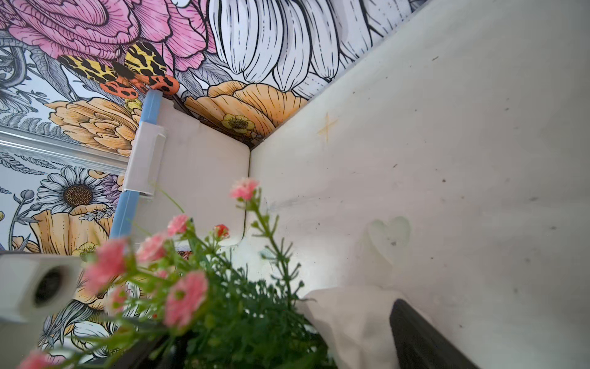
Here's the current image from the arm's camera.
Centering the claw on the small pink plant located at <179, 306> means moving it 37 millimetres to the left and 25 millimetres up.
